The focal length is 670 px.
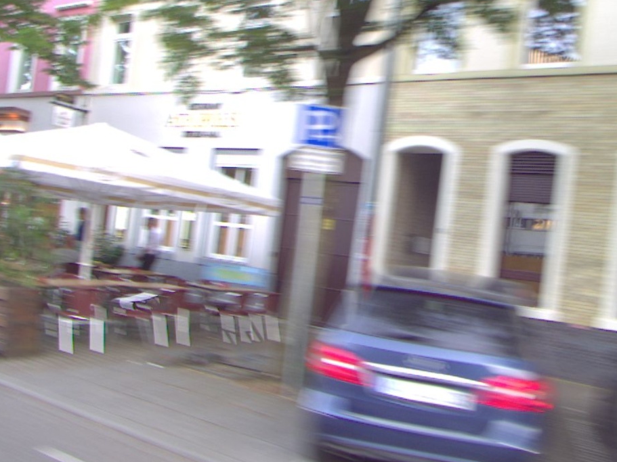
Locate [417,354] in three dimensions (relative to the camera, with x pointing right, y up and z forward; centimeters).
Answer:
(73, -80, 440)

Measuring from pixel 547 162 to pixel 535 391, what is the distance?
7078 millimetres

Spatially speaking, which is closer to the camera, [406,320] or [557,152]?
[406,320]

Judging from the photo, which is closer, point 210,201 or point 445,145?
point 210,201

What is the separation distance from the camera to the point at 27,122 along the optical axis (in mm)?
20771

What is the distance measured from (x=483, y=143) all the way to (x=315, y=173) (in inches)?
205

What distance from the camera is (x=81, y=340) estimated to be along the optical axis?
9.67m

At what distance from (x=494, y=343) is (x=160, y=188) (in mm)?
6369

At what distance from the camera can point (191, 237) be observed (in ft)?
51.8

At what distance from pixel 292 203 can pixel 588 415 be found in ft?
26.2

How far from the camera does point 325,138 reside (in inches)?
275

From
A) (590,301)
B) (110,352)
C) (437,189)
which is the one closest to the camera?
(110,352)

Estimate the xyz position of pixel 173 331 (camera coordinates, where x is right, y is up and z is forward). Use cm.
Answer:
(-214, -157, 1130)

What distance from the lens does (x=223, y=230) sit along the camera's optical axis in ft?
52.4

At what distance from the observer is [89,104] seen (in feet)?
62.0

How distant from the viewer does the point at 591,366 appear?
9.57 meters

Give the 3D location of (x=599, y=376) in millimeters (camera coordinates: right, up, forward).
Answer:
(4380, -2110, 9455)

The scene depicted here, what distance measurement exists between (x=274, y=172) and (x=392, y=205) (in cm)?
292

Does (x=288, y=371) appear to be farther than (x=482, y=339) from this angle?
Yes

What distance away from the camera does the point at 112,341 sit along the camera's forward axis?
9625 mm

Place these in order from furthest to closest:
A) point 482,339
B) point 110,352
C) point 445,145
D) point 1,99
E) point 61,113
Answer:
point 1,99 → point 61,113 → point 445,145 → point 110,352 → point 482,339

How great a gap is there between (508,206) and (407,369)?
730cm

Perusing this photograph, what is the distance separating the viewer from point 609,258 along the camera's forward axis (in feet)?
31.5
